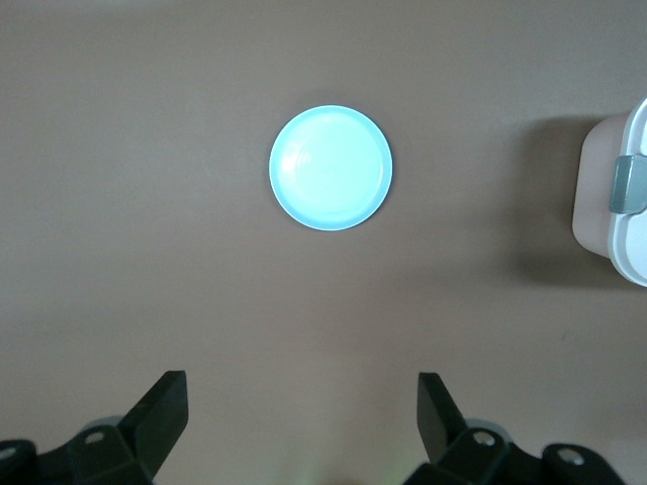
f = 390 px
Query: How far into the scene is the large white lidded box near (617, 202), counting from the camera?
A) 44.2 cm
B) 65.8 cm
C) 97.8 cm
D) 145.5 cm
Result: A
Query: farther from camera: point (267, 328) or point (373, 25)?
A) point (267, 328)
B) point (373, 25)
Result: A
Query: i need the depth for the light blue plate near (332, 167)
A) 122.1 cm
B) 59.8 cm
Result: B
